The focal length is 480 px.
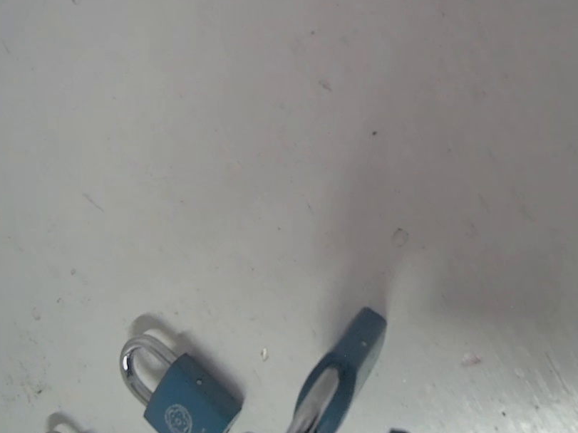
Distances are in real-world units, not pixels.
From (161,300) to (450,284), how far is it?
9.4cm

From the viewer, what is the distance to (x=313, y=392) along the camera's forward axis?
12.6cm

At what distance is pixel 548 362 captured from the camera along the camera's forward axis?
111 millimetres

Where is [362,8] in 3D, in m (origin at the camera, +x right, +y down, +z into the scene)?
(0.018, -0.047, 0.111)

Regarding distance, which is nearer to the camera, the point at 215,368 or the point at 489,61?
the point at 489,61

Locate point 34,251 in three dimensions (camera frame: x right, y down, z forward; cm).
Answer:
(-9.6, 1.2, 18.7)

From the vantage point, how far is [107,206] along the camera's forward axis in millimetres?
164

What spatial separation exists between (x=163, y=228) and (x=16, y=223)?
72 millimetres

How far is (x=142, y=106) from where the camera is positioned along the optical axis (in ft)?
0.485

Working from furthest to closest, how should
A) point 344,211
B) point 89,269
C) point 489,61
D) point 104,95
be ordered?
point 89,269 > point 104,95 > point 344,211 > point 489,61

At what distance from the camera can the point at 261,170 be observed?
0.439 feet

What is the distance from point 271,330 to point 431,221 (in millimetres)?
58

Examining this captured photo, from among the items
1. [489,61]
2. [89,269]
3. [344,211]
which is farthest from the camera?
[89,269]

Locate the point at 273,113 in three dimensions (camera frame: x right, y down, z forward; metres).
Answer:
(-0.003, -0.026, 0.128)

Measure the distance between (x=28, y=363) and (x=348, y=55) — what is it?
177mm

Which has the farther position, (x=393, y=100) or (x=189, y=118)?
(x=189, y=118)

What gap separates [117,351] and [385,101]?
0.129m

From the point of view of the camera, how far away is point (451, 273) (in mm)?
116

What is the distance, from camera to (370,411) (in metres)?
0.136

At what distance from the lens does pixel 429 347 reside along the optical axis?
124 mm

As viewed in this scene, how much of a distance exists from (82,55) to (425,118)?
111mm

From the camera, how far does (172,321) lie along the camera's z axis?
0.162m
